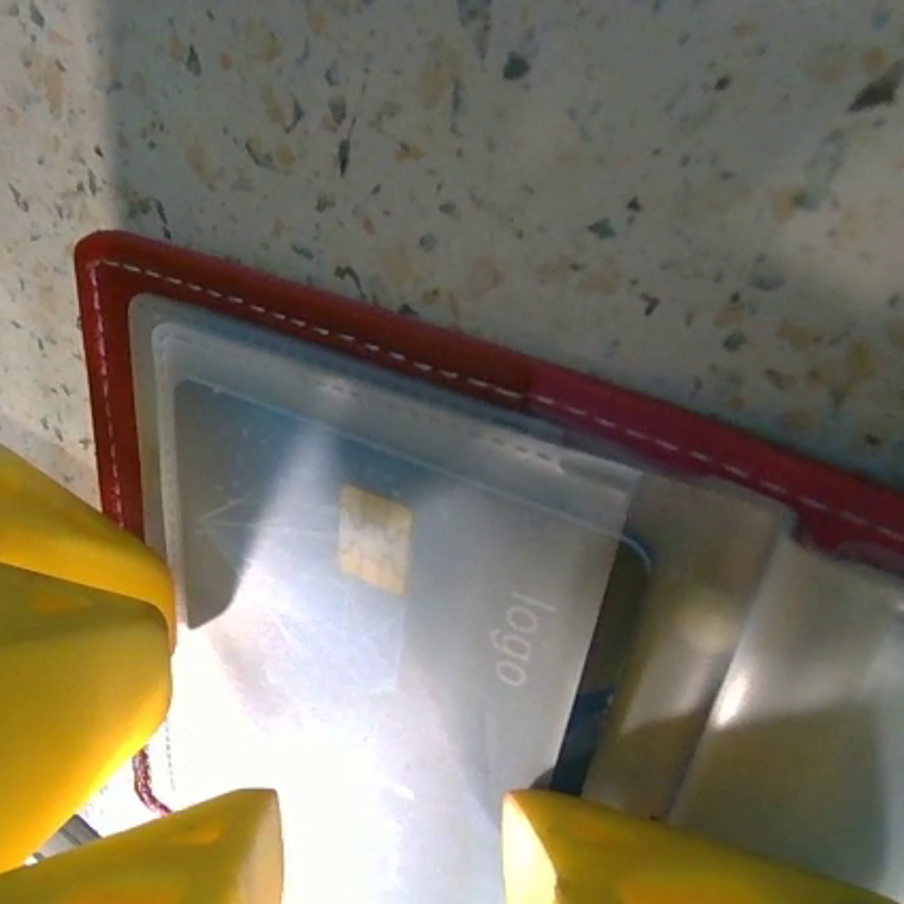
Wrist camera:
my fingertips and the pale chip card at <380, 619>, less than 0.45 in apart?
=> No.
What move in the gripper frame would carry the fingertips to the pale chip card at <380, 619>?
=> Left: 0.1 in, up: 0.9 in, forward: 0.4 in.
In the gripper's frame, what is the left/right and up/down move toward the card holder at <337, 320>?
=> Left: 0.2 in, up: 2.1 in.
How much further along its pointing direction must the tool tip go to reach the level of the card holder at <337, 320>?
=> Approximately 0.7 in.
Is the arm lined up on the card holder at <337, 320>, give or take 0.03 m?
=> No.
